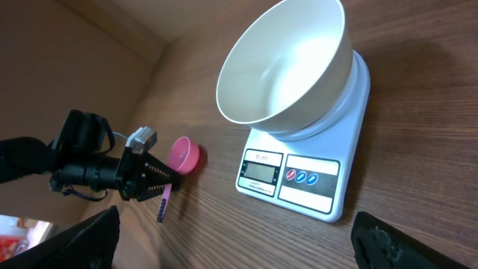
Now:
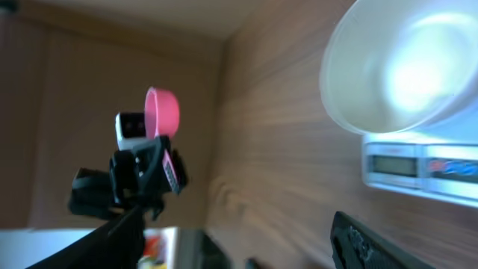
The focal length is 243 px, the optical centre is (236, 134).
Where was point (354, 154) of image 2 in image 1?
[236, 161]
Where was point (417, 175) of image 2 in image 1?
[274, 182]
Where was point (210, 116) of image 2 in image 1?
[127, 108]
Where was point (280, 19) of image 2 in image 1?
[218, 33]
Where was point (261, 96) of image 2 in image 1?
[179, 97]
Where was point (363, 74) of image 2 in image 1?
[258, 82]
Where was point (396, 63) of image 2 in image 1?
[285, 80]
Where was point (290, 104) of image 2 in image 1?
[200, 109]
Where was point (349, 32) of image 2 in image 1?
[254, 39]
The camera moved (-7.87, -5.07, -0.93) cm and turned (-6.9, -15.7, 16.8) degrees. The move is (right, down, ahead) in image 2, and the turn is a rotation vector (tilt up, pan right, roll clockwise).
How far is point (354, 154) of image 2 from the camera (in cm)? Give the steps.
Same point in image 1: (236, 161)
Lens distortion: small
Corrected for the turn = (236, 161) rotated by (6.9, 15.7, -16.8) degrees = (307, 121)
Disparity in x = 307 − 354 = -47 px
Pixels from centre = 307 − 236 = 71 px
Depth = (focal length × move right − pixels from centre × move ahead) ÷ disparity = (243 × (-7.87) − 71 × (-0.93)) ÷ (-47) = (-1912.41 − (-66.03)) ÷ (-47) = -1846.38 ÷ (-47) = 39.3 cm
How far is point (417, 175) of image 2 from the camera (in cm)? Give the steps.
Same point in image 1: (274, 182)
Lens distortion: small
Corrected for the turn = (274, 182) rotated by (6.9, 15.7, -16.8) degrees = (355, 131)
Disparity in x = 355 − 417 = -62 px
Pixels from centre = 355 − 236 = 119 px
Depth = (focal length × move right − pixels from centre × move ahead) ÷ disparity = (243 × (-7.87) − 119 × (-0.93)) ÷ (-62) = (-1912.41 − (-110.67)) ÷ (-62) = -1801.74 ÷ (-62) = 29.1 cm
